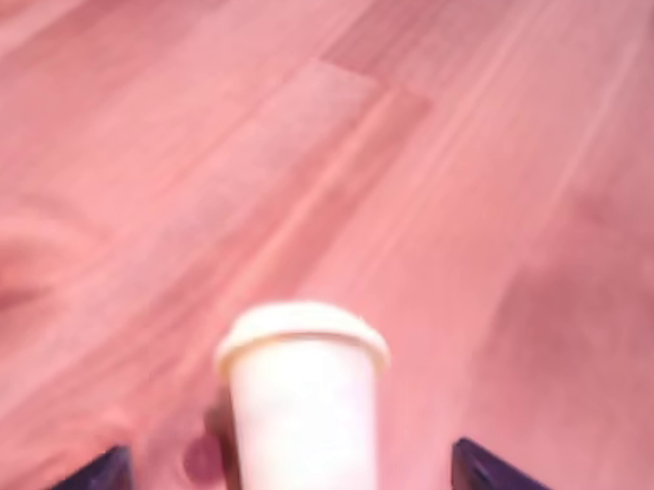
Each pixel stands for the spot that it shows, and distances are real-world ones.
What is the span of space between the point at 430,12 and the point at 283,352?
19.1cm

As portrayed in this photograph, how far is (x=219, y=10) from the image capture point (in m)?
0.288

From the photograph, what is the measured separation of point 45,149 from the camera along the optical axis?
0.228 metres

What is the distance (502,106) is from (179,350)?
5.52 inches

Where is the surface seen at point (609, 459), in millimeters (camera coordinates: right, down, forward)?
(62, 47, 172)

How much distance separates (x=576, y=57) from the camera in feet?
0.927

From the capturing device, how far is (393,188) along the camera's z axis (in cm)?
22.8

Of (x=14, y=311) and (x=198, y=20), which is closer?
(x=14, y=311)

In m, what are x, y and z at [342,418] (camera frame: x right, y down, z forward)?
(0.003, 0.033, 0.143)

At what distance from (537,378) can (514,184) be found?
0.069 meters

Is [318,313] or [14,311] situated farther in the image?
[14,311]

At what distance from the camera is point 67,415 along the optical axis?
166 mm

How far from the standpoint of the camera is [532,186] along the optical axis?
233 mm

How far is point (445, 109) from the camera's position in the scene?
0.842ft

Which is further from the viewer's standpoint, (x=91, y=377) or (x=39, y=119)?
(x=39, y=119)

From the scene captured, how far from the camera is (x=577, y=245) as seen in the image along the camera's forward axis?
218 mm
